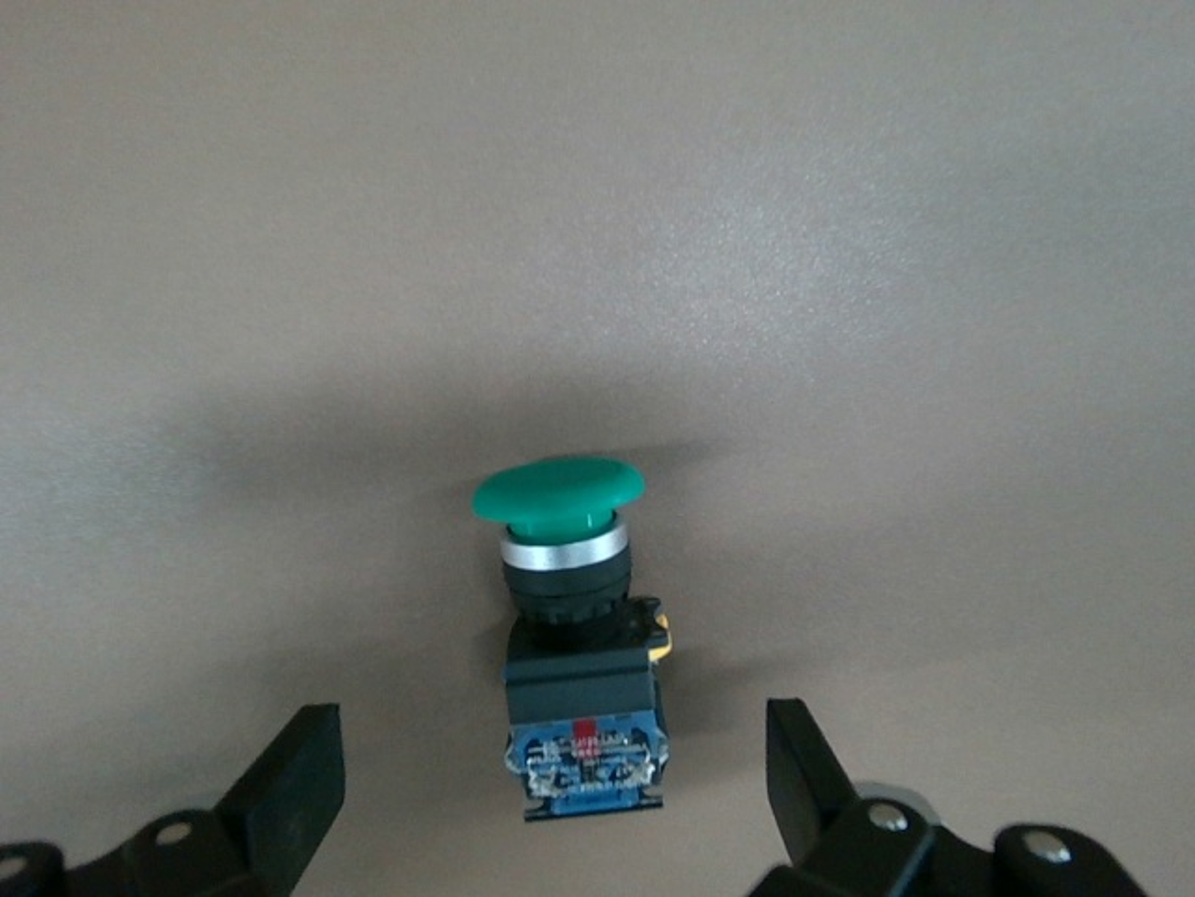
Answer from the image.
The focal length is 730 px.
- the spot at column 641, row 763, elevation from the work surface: 1.0 in
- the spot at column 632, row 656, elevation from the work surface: 0.9 in
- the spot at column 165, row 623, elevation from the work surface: 0.0 in
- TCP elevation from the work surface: 1.1 in
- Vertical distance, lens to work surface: 7.2 in
